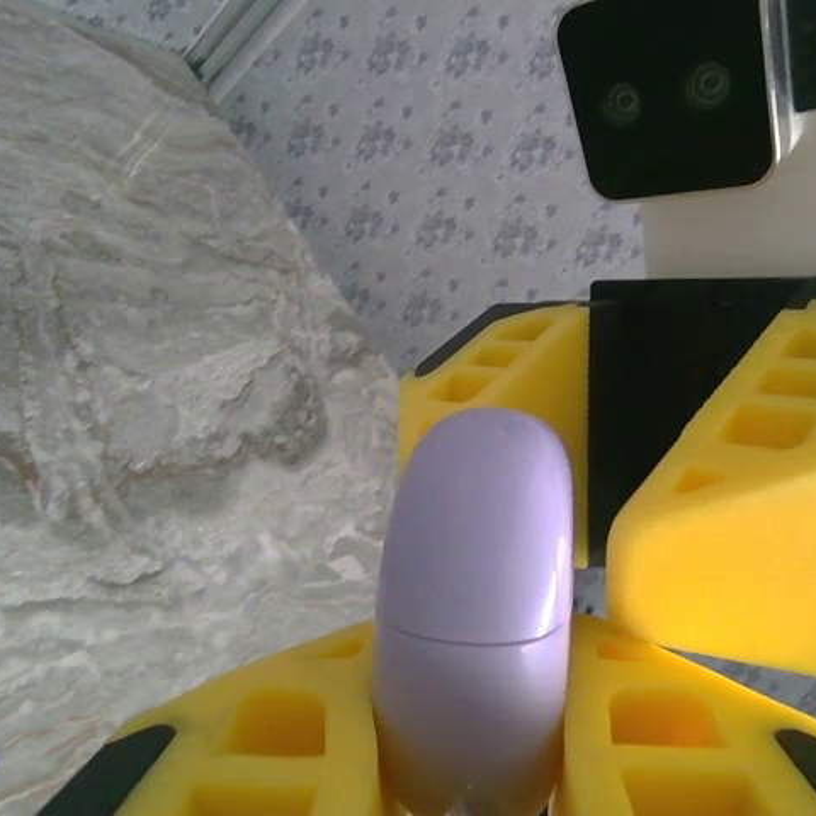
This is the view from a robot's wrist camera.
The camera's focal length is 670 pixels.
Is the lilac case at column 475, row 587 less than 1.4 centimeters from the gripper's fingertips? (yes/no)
no
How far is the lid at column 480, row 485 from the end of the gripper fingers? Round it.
4 centimeters
